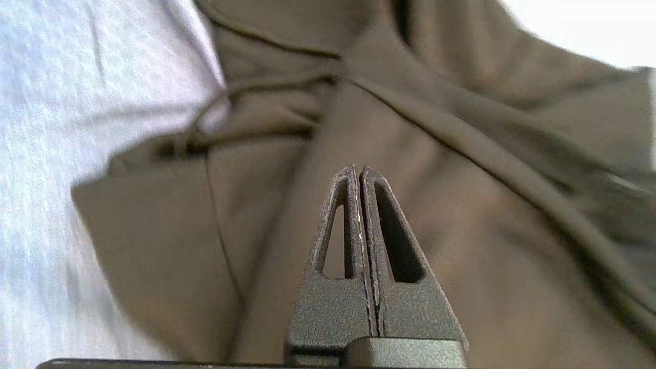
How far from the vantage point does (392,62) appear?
0.233m

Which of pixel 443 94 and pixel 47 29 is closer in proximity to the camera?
pixel 47 29

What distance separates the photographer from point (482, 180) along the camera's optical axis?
239 mm

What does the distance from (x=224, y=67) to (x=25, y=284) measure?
14.8 centimetres

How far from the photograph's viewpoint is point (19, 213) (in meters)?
0.152

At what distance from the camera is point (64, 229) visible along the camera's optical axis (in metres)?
0.159

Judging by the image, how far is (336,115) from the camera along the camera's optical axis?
207 millimetres

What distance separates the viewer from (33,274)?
0.152 m

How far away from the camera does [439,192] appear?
0.226 m

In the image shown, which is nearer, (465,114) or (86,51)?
(86,51)

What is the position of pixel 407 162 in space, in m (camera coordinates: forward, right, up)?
(0.220, 0.054, 0.014)

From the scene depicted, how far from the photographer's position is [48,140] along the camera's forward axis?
0.530 feet

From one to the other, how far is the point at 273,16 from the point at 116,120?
0.113 meters

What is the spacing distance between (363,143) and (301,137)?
0.125 feet

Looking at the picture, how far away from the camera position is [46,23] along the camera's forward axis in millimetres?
170

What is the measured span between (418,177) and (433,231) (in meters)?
0.037

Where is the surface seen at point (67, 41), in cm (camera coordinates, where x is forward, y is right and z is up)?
(17.3, -13.1, 7.2)

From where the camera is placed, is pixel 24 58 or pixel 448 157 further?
pixel 448 157

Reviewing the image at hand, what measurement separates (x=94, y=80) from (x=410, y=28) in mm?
205

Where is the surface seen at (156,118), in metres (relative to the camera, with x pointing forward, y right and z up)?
(0.185, -0.093, 0.036)
